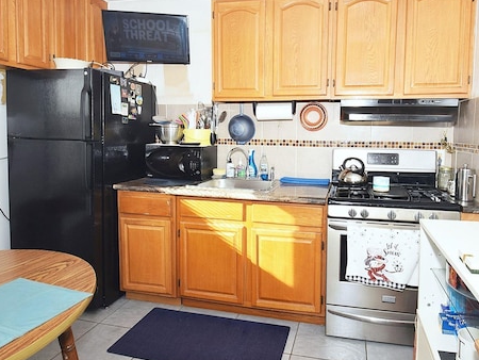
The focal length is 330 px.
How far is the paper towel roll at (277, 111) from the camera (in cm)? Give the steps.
Opposite edges: (253, 112), (295, 111)
Actual size ≈ 33.3 cm
Apparent size = √((295 - 253)² + (112 - 111)²) = 42 px
Distance = focal length × actual size / apparent size = 330 × 33.3 / 42 = 261.6 cm
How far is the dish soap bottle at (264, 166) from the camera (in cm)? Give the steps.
Opposite edges: (264, 152), (264, 180)
Actual size ≈ 23.8 cm
Apparent size = 180 - 152 = 28 px
Distance = focal length × actual size / apparent size = 330 × 23.8 / 28 = 280.5 cm
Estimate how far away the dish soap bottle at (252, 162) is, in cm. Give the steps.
Opposite edges: (252, 149), (252, 178)
Actual size ≈ 24.6 cm
Apparent size = 178 - 149 = 29 px
Distance = focal length × actual size / apparent size = 330 × 24.6 / 29 = 279.9 cm
